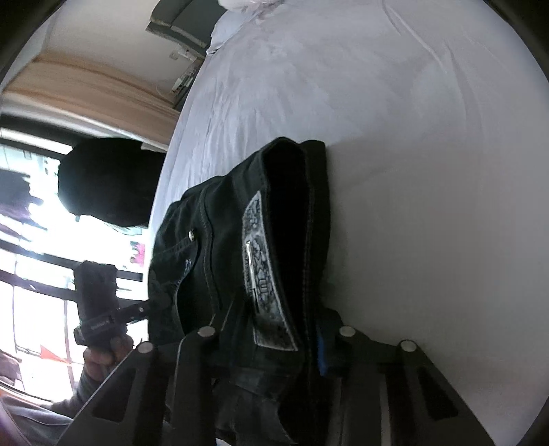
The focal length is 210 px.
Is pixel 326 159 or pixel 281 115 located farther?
pixel 281 115

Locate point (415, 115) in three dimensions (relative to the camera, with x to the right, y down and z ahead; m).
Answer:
(0.089, -0.077, 0.093)

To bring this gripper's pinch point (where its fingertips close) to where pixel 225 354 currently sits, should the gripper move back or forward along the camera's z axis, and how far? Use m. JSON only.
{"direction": "back", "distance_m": 0.058}

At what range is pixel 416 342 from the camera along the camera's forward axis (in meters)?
0.071

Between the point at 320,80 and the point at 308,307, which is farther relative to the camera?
the point at 320,80

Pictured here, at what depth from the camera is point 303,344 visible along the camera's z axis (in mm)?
91

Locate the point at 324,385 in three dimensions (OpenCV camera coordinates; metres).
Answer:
(0.026, 0.075, 0.088)

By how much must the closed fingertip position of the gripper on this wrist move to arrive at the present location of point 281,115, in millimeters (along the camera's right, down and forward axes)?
(7, -166, 64)

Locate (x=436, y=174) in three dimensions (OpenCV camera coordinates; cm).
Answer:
(8.5, -3.4, 8.1)

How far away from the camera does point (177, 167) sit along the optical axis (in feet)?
1.484

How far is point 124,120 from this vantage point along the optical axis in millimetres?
1107

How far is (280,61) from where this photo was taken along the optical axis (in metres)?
0.241

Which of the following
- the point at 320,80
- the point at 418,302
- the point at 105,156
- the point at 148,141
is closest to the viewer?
the point at 418,302

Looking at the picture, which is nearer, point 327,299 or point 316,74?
point 327,299

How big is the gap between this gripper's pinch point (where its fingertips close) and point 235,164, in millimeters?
167

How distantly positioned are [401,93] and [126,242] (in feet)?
9.792

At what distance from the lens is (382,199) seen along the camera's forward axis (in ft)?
0.339

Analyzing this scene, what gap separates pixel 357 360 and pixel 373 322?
3.6cm

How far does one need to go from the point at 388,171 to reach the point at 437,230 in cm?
4.5

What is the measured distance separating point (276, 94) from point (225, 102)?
188 mm

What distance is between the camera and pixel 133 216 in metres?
0.983

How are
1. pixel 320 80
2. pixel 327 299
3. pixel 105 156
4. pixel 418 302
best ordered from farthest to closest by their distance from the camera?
pixel 105 156, pixel 320 80, pixel 327 299, pixel 418 302

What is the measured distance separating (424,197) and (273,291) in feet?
0.293

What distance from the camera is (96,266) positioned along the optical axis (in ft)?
0.620

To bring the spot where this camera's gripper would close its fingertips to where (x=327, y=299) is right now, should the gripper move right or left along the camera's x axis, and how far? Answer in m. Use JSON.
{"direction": "right", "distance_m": 0.029}

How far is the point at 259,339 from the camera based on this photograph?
104 millimetres

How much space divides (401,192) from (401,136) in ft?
0.125
